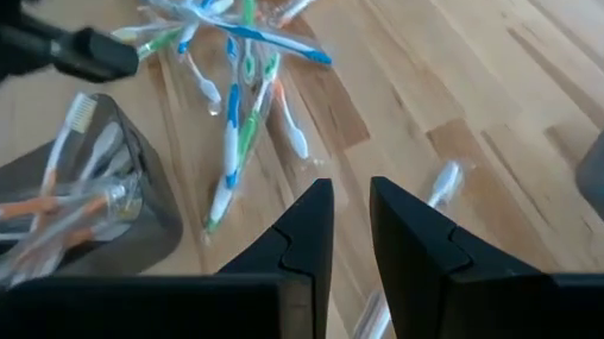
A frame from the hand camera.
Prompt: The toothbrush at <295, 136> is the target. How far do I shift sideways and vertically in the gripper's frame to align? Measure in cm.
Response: 3.4 cm left / 7.9 cm down.

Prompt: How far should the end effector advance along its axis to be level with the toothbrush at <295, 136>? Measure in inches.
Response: 9.1 in.

